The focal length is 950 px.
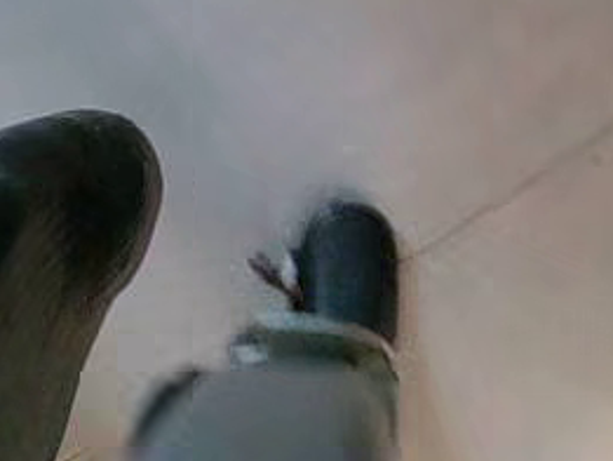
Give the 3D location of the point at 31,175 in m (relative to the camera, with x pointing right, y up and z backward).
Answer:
(-0.023, 0.005, -0.080)

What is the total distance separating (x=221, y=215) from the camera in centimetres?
64.6

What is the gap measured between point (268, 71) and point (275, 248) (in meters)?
0.119

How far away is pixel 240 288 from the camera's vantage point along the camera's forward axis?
0.657 meters

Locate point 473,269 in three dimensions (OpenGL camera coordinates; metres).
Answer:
(0.114, -0.025, -0.651)

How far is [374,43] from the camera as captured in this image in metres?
0.618

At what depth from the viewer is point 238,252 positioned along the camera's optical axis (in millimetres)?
651

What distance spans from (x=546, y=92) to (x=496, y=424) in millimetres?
231

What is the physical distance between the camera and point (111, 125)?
0.336 feet

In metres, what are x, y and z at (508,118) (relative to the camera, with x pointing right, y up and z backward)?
(0.136, 0.075, -0.629)

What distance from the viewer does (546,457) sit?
0.678 meters

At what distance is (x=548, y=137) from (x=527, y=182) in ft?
0.109

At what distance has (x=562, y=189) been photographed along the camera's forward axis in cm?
63.8

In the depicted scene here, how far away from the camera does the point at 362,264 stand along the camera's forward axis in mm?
615

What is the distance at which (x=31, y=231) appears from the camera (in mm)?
76
